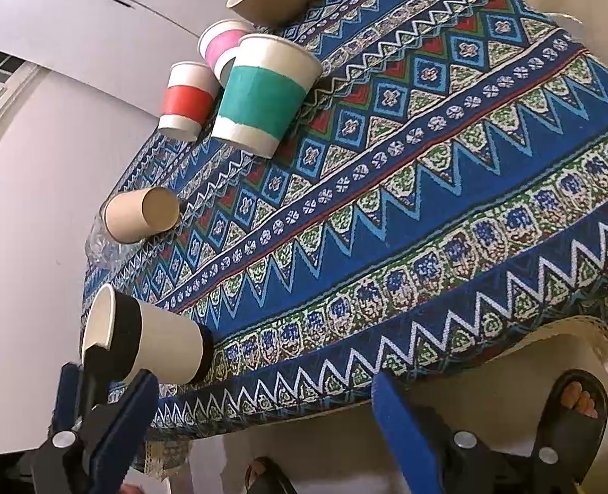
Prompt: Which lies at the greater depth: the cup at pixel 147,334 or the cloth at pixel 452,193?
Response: cup

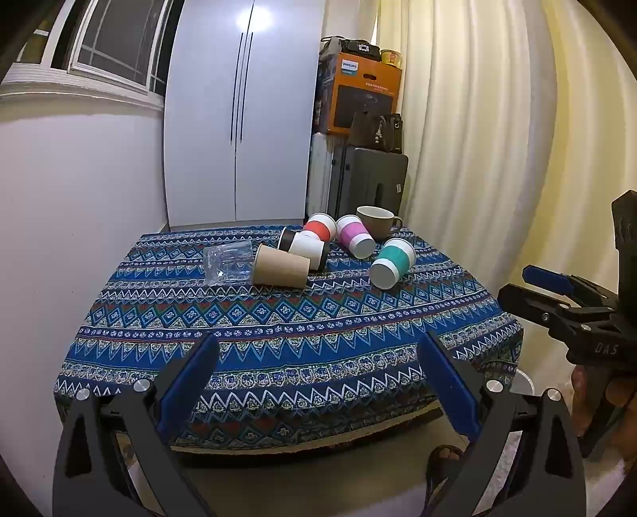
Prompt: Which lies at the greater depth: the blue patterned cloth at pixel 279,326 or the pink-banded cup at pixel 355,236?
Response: pink-banded cup

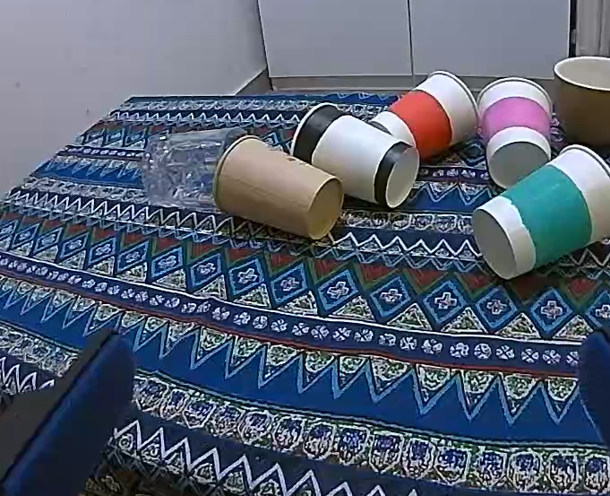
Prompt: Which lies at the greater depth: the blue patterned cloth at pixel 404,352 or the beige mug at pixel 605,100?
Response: beige mug

